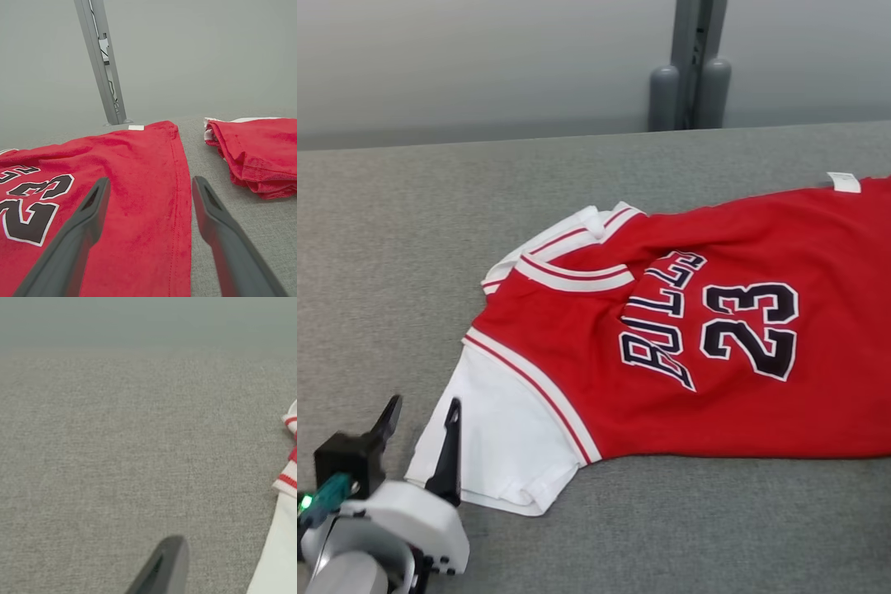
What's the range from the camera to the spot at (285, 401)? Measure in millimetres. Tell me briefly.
The camera depth at the spot at (285, 401) is 261 millimeters.
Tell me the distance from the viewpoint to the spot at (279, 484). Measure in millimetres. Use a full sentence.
In this image, the depth of the spot at (279, 484) is roughly 183 millimeters.
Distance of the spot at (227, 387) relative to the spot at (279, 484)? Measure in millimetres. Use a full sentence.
The distance from the spot at (279, 484) to the spot at (227, 387) is 118 millimeters.
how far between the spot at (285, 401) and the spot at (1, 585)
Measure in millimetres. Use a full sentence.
Measured in 3D, the distance from the spot at (285, 401) to the spot at (1, 585) is 186 millimeters.
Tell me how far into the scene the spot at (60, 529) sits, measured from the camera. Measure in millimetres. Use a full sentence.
The spot at (60, 529) appears at a camera distance of 193 millimeters.
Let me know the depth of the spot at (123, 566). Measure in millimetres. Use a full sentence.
From the look of it, the spot at (123, 566) is 170 millimeters from the camera.
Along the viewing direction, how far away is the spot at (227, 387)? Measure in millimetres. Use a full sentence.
The spot at (227, 387) has a depth from the camera of 287 millimeters.
